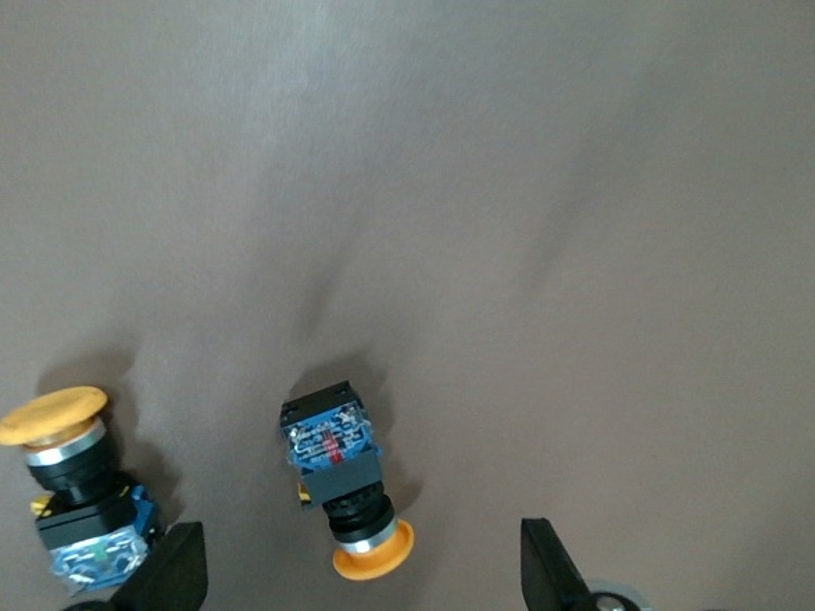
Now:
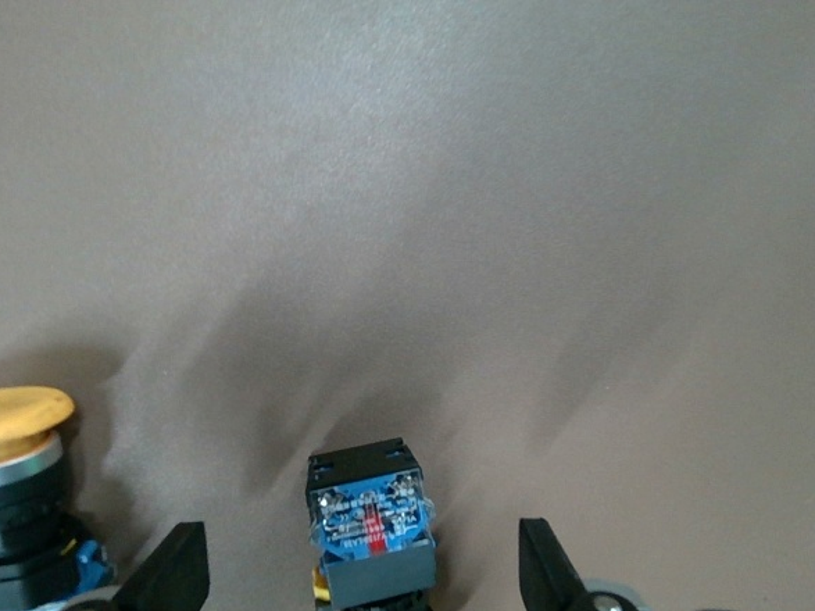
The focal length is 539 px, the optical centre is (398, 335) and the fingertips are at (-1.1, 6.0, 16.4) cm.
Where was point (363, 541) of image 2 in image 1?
[325, 456]
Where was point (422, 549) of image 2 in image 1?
[369, 456]
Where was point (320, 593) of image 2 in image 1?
[303, 496]
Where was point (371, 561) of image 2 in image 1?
[334, 469]
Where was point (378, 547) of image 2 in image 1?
[337, 459]
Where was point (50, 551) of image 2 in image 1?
[113, 495]
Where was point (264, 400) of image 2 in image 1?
[241, 372]
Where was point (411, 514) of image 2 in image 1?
[356, 433]
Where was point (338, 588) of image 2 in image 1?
[314, 491]
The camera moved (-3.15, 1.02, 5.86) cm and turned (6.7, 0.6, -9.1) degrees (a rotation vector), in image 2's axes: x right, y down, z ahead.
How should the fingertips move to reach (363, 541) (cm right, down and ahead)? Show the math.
Same point in image 1: (325, 456)
Lens distortion: small
Corrected for the turn = (325, 456) rotated by (-6.7, -0.6, 9.1) degrees = (293, 510)
Disparity in x = 293 - 363 = -70 px
Pixels from centre = 293 - 398 = -105 px
Depth = (focal length * move right - pixels from centre * move ahead) / disparity = (539 * (-3.15) - (-105) * 5.86) / (-70) = (-1697.85 - (-615.3)) / (-70) = -1082.55 / (-70) = 15.5 cm
Right of the camera = (x - centre x) * depth / focal length = (363 - 398) * 15.5 / 539 = -1.0 cm
Down from the camera = (y - centre y) * depth / focal length = (541 - 335) * 15.5 / 539 = 5.9 cm
Offset = (right, down, depth) - fingertips = (-1.0, 5.9, 15.5) - (-1.1, 6.0, 16.4) = (0.1, -0.1, -0.9) cm
If I closed now, would that point be between the fingertips? yes
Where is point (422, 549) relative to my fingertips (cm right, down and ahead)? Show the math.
Same point in image 1: (369, 456)
Lens distortion: small
Corrected for the turn = (369, 456) rotated by (-6.7, -0.6, 9.1) degrees = (338, 517)
Disparity in x = 338 - 422 = -84 px
Pixels from centre = 338 - 398 = -60 px
Depth = (focal length * move right - pixels from centre * move ahead) / disparity = (539 * (-3.15) - (-60) * 5.86) / (-84) = (-1697.85 - (-351.6)) / (-84) = -1346.25 / (-84) = 16.0 cm
Right of the camera = (x - centre x) * depth / focal length = (422 - 398) * 16.0 / 539 = 0.7 cm
Down from the camera = (y - centre y) * depth / focal length = (549 - 335) * 16.0 / 539 = 6.4 cm
Offset = (right, down, depth) - fingertips = (0.7, 6.4, 16.0) - (-1.1, 6.0, 16.4) = (1.8, 0.4, -0.4) cm
If I closed now, would that point be between the fingertips? yes
